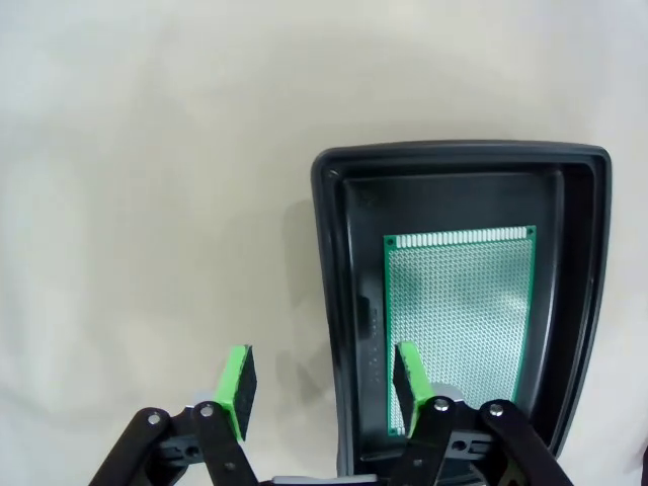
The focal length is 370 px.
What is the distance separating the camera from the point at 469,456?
0.094 m

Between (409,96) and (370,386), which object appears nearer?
(409,96)

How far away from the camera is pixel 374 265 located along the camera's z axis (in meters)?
0.168

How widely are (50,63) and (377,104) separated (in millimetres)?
184

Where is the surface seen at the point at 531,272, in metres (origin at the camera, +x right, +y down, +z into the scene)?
(0.108, 0.013, 0.170)

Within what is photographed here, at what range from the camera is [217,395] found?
0.370ft

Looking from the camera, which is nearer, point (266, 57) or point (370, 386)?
point (266, 57)

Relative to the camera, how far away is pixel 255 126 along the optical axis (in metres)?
0.156

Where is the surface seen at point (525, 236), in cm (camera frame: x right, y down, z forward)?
(10.1, -0.6, 16.5)

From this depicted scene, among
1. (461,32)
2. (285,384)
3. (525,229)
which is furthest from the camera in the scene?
(285,384)

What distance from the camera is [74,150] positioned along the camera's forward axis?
0.158 metres

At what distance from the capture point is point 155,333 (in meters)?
0.182

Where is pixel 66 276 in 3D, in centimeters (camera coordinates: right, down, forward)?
(-15.0, 1.7, 17.5)

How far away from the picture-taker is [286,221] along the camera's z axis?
166 mm

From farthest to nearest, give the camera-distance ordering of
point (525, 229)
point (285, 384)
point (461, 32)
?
point (285, 384), point (525, 229), point (461, 32)

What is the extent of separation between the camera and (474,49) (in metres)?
0.145

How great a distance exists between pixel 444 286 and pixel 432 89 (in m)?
0.093

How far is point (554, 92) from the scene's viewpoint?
14.8 centimetres

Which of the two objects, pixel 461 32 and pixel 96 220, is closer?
pixel 461 32

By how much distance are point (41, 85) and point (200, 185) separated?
123 millimetres

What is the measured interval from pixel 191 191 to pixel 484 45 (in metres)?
0.157

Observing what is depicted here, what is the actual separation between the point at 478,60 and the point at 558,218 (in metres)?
0.089

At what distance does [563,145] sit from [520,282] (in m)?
0.076
